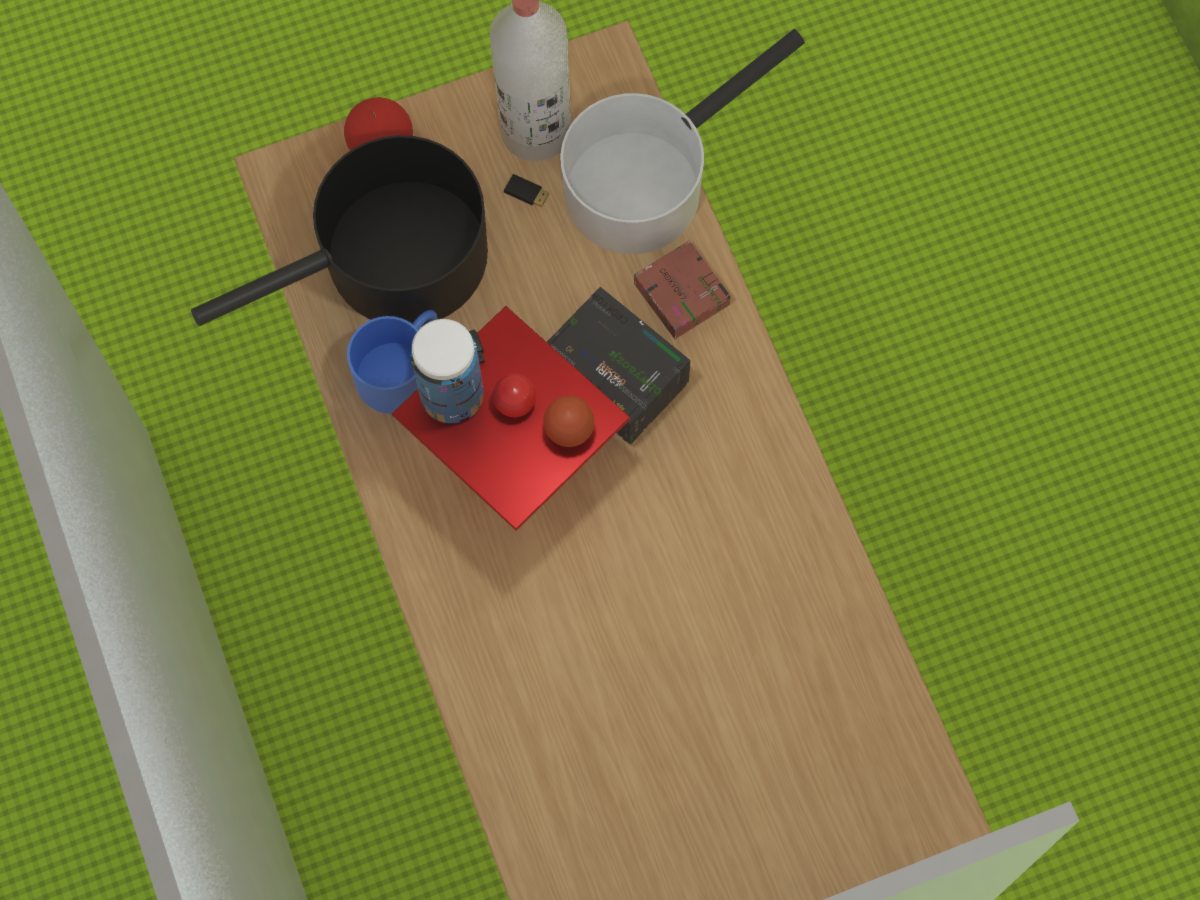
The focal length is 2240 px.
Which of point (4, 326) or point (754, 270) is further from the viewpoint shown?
point (754, 270)

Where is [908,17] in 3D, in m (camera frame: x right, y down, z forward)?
(0.504, -0.706, 3.666)

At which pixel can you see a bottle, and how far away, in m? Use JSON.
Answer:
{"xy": [531, 78], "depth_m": 2.563}

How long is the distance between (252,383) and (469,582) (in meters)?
0.999

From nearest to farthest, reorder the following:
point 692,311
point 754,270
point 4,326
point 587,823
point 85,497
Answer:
point 4,326, point 85,497, point 587,823, point 692,311, point 754,270

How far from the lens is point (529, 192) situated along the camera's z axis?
2736mm

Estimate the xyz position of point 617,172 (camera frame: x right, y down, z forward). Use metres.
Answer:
(0.021, -0.340, 2.748)

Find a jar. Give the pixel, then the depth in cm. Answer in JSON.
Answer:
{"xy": [447, 371], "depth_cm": 237.6}

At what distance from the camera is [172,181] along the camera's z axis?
358.3 cm

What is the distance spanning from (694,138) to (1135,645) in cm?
113.9

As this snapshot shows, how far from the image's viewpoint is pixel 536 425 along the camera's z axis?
8.231ft

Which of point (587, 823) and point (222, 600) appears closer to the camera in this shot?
point (587, 823)

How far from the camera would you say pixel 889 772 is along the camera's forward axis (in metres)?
2.503

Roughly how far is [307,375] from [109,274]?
1.190 feet

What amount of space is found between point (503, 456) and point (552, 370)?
11.6 cm

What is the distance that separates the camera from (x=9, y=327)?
7.283 ft

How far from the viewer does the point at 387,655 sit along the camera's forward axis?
3.321 m

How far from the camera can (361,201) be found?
8.987ft

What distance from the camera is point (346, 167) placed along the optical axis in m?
2.657
